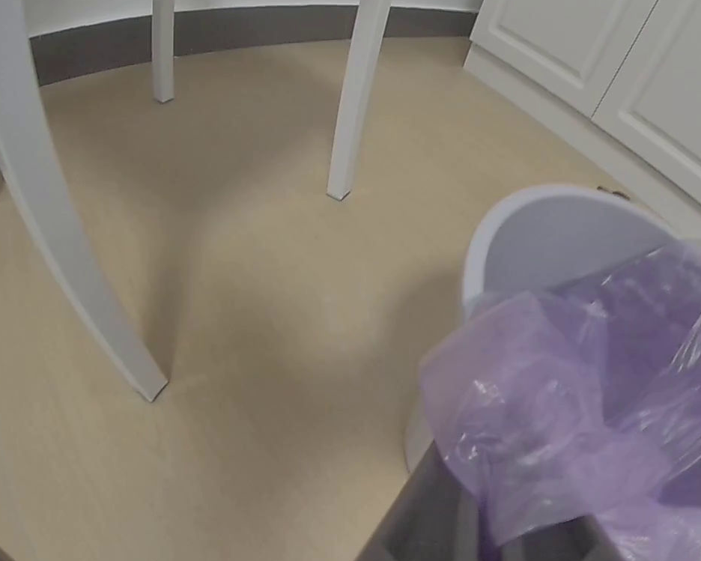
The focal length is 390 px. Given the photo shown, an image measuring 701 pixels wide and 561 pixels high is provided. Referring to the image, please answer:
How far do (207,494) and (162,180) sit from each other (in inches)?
15.21

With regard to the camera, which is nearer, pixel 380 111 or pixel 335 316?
pixel 335 316

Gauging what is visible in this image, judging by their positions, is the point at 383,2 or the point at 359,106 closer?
the point at 383,2

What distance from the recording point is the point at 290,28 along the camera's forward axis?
0.804 meters

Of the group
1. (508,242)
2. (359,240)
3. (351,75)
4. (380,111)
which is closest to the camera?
(508,242)

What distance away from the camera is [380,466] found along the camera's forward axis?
1.143 feet

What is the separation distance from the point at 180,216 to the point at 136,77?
1.272 feet

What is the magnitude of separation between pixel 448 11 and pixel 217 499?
4.149 ft

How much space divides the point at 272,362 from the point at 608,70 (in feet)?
2.644

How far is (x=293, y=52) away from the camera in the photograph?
0.810 meters

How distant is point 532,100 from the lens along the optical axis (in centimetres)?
79.7

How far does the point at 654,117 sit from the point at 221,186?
0.795 metres

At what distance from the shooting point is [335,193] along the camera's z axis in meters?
0.540

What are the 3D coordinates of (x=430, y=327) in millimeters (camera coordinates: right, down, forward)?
(88, 55, 442)

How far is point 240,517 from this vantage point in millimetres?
312

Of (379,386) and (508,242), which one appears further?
(379,386)

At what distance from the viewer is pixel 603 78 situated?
61.7 cm

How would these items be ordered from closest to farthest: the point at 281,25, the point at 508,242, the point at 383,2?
1. the point at 508,242
2. the point at 383,2
3. the point at 281,25

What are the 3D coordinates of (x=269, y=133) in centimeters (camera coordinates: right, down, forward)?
(-14.0, -22.9, 61.5)

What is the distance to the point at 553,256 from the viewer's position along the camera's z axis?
10.39 inches

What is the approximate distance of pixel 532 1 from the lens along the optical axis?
0.664 meters

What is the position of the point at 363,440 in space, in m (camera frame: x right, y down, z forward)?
(0.007, 0.149, 0.362)

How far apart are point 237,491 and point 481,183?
55.3 cm
